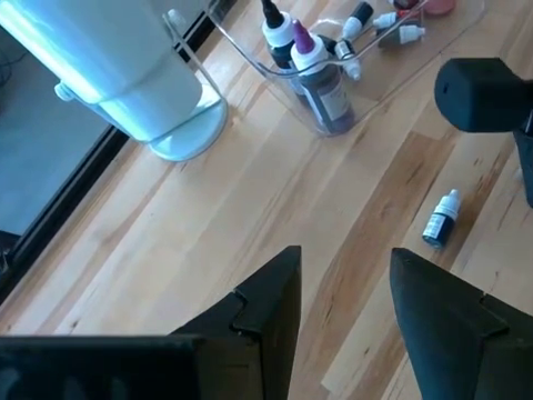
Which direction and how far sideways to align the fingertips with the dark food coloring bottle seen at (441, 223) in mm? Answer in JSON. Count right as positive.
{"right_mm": 85}
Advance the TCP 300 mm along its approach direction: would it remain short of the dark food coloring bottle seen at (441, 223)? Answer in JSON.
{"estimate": false}
